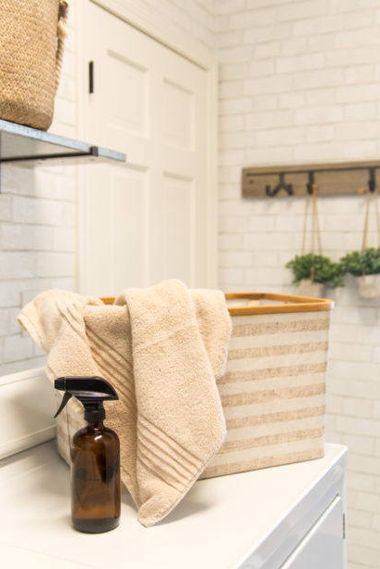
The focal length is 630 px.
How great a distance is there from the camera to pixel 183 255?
267cm

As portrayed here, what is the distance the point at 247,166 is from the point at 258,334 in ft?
5.77

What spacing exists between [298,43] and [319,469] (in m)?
2.04

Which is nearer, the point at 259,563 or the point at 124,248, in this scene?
the point at 259,563

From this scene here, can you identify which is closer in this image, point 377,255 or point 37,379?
point 37,379

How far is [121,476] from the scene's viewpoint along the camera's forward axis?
42.2 inches

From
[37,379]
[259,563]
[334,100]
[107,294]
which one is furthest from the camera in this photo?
[334,100]

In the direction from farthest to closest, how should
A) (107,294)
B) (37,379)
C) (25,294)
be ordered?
(107,294), (25,294), (37,379)

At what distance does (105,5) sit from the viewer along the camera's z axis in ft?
6.93

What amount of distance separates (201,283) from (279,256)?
1.20ft

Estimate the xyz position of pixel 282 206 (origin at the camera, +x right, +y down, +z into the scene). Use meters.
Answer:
(0.41, -0.34, 2.76)

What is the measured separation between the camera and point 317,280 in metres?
2.63

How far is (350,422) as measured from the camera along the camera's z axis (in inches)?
103

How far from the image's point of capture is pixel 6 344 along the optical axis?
1.73m

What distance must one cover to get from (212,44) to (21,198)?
1487 mm

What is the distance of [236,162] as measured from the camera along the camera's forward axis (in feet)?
9.38

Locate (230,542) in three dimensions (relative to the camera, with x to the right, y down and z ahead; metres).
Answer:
(0.06, 0.38, 0.92)

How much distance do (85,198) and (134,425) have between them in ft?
3.62

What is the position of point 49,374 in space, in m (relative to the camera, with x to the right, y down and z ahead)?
(-0.24, 0.16, 1.08)

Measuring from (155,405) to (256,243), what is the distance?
1.88 meters

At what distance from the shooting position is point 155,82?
2.45m

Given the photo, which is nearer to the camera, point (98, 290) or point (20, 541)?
point (20, 541)

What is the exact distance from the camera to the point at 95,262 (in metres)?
2.10
